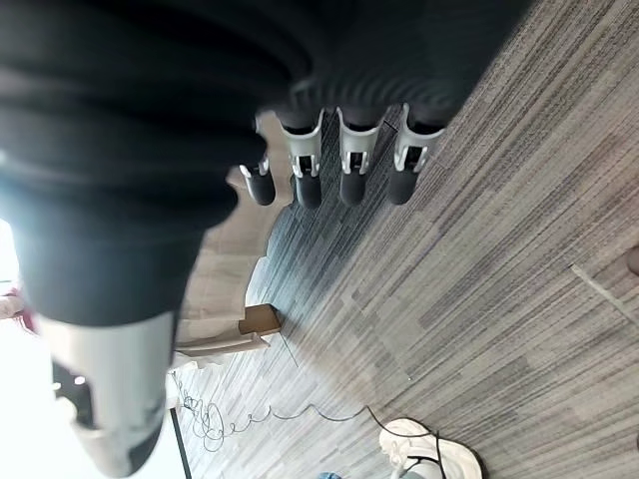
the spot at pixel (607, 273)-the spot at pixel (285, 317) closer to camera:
the spot at pixel (607, 273)
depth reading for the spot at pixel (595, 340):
51.9 centimeters
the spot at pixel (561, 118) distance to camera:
52.7 centimeters
